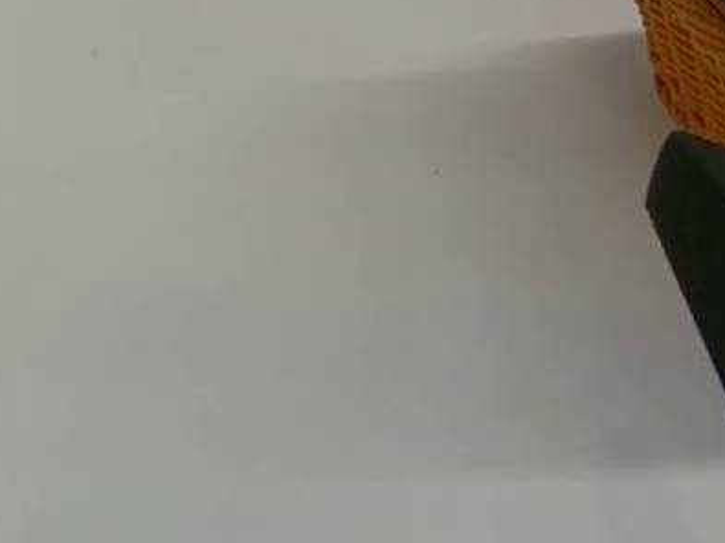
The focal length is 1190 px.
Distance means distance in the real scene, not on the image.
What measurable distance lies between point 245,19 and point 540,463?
10.60 inches

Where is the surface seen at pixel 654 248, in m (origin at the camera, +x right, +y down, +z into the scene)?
(0.098, -0.009, 0.440)

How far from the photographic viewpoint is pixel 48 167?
46.1cm

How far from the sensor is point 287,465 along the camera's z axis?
36.2 centimetres

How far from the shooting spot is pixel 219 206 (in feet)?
1.467

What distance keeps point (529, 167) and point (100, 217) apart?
165 mm

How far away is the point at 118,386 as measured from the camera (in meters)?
0.382

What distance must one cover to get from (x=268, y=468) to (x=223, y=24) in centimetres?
25.3

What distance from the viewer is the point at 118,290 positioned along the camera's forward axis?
1.356 ft

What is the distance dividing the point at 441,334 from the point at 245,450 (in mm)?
79

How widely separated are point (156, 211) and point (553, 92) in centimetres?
17.4

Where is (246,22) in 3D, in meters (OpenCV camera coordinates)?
(-0.055, -0.115, 0.542)

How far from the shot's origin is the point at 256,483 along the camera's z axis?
1.170 feet

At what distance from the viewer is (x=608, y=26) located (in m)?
0.546

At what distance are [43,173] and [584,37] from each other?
24.3 cm

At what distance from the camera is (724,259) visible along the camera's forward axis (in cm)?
11.6

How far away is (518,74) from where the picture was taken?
0.515 m

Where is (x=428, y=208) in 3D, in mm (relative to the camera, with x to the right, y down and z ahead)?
(22, -24, 451)
